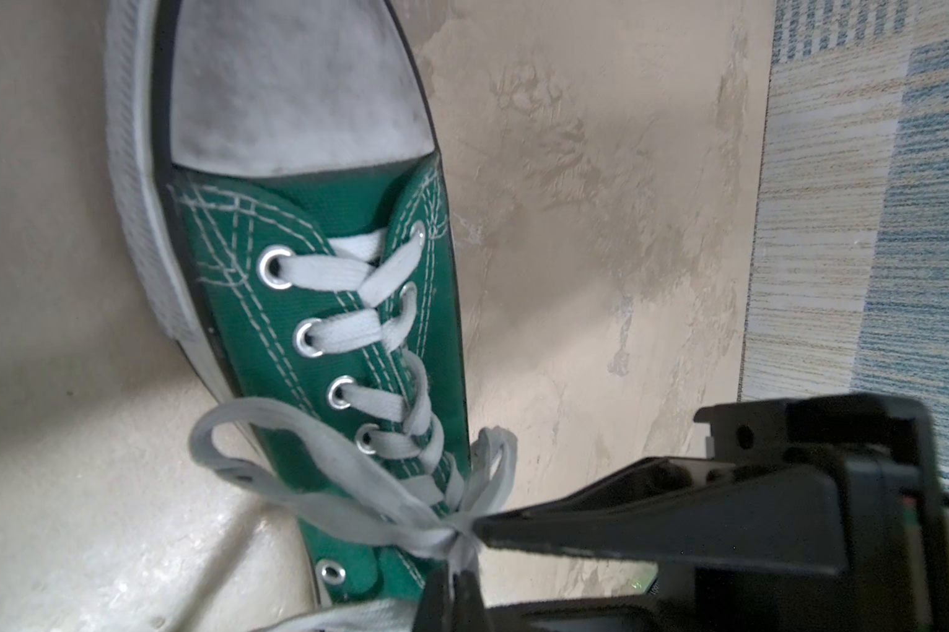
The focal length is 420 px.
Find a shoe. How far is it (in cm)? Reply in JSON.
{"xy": [276, 174], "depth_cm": 9.0}
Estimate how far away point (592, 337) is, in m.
0.270
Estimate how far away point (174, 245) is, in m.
0.090
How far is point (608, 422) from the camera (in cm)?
30.4
